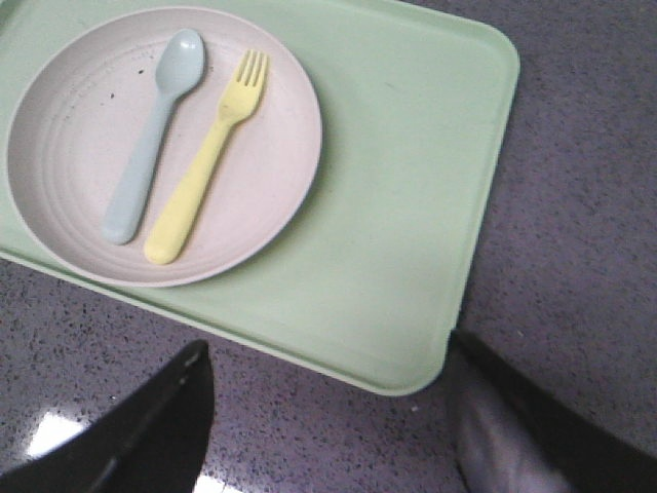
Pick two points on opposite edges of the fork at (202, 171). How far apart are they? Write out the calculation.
Real size ≈ 16.1 cm
Opposite edges: (154, 263), (264, 53)
Apparent size = sqrt((264 - 154)^2 + (263 - 53)^2) = 237 px
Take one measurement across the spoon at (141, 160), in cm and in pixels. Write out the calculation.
Real size ≈ 15.6 cm
Opposite edges: (108, 241), (195, 32)
Apparent size = sqrt((195 - 108)^2 + (241 - 32)^2) = 226 px
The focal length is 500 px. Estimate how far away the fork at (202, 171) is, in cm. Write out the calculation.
Distance from the camera = focal length * real size / apparent size = 500 * 16.1 / 237 = 34.0 cm
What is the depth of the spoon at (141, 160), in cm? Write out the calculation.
Distance from the camera = focal length * real size / apparent size = 500 * 15.6 / 226 = 34.5 cm
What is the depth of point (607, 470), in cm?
6.3
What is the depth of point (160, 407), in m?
0.08
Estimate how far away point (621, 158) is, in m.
0.34
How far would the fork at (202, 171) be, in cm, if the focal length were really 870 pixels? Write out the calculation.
Distance from the camera = focal length * real size / apparent size = 870 * 16.1 / 237 = 59.1 cm
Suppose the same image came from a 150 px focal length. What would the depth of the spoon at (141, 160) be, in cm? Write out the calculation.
Distance from the camera = focal length * real size / apparent size = 150 * 15.6 / 226 = 10.4 cm
